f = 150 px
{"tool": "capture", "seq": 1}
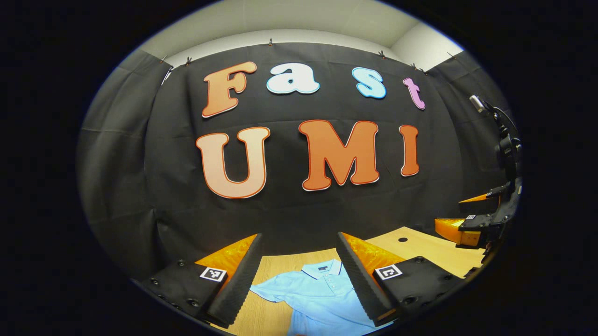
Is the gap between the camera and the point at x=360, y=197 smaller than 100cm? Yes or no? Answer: yes
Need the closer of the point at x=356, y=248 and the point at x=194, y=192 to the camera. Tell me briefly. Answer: The point at x=356, y=248 is in front.
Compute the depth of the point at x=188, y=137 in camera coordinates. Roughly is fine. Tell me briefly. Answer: It's 58cm away.
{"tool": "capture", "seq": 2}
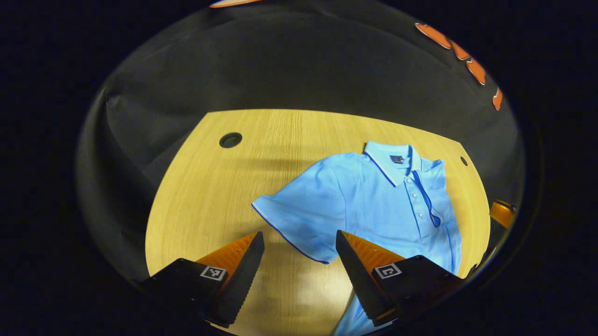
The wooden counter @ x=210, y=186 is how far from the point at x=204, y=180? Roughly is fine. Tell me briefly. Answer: They're about 2cm apart.
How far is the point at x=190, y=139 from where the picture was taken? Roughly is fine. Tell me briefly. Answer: Roughly 32cm from the viewpoint.
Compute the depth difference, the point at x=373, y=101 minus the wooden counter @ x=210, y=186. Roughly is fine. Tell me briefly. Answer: Roughly 9cm farther from the camera.
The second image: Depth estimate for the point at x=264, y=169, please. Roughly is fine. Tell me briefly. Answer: The depth is 28cm.
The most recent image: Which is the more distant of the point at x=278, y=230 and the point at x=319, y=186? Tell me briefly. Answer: The point at x=319, y=186, by depth.
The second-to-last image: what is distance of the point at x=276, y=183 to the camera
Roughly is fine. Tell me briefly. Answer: The depth is 61cm.
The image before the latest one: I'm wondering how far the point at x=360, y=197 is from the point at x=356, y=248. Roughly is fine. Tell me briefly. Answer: The distance is about 59cm.
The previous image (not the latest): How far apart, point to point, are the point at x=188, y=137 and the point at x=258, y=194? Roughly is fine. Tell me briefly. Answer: Straight line: 48cm.
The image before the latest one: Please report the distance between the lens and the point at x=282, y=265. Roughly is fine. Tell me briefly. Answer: The depth is 58cm.
